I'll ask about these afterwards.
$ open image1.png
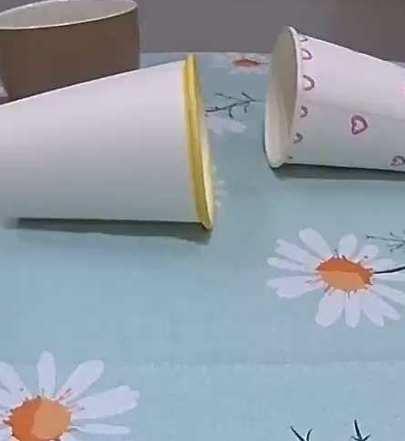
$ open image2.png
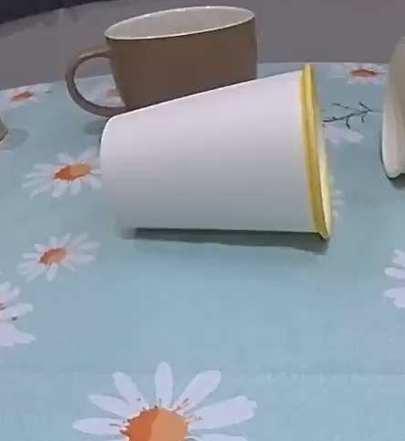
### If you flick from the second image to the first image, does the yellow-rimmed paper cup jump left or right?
Left

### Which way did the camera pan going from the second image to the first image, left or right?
Right

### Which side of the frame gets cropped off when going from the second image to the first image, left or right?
Left

